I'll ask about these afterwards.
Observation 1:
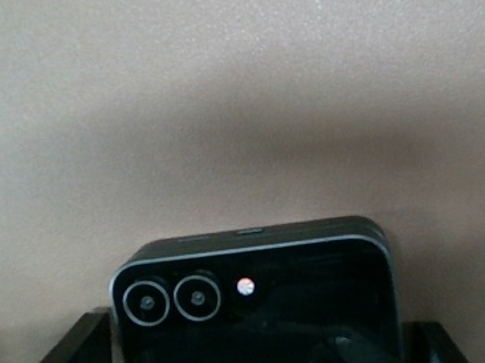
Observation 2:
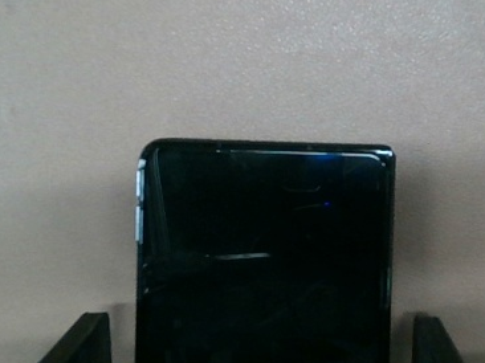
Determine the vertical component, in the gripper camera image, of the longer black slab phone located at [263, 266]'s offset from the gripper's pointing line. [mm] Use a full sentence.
In the eye-in-hand camera, the up/down gap between the gripper's aim and the longer black slab phone located at [263, 266] is 28 mm up.
